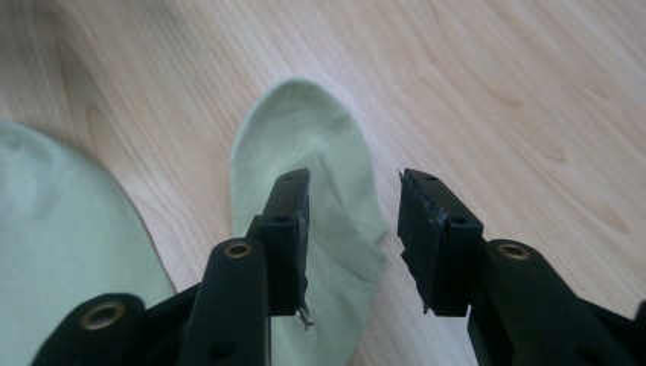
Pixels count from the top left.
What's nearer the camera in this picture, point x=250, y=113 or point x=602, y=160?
Point x=250, y=113
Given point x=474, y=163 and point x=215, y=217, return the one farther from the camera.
Point x=474, y=163
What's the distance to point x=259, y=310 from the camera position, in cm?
5.5 centimeters
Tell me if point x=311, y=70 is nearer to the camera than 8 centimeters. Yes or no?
No
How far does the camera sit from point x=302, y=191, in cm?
9.1 centimeters
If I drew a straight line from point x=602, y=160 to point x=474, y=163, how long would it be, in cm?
8.5 centimeters
